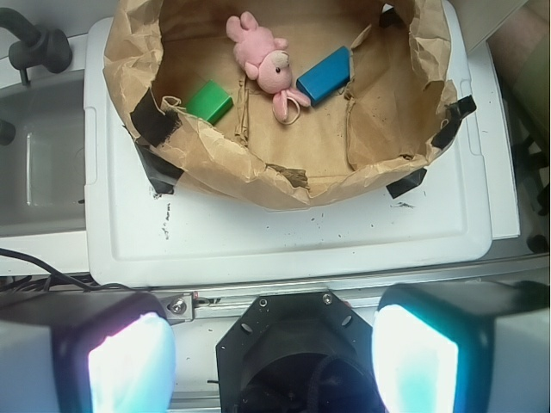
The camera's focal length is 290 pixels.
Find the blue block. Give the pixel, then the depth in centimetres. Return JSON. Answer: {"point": [325, 74], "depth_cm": 27.3}
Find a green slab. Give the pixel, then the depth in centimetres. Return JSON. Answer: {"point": [209, 101], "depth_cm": 27.0}
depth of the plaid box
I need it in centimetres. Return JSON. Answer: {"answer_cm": null}
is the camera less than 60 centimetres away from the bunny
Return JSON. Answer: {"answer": true}
